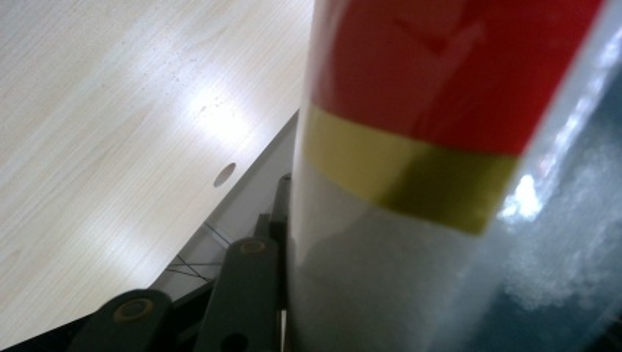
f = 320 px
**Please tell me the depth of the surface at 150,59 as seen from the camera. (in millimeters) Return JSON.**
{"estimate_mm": 238}

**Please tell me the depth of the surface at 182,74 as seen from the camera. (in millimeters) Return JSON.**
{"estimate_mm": 282}

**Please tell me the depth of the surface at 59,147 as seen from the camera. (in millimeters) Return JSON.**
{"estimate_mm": 229}

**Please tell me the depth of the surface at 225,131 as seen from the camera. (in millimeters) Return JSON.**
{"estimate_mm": 446}

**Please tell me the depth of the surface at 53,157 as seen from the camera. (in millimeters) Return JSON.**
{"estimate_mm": 232}

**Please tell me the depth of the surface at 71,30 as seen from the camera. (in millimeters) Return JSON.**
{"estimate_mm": 176}

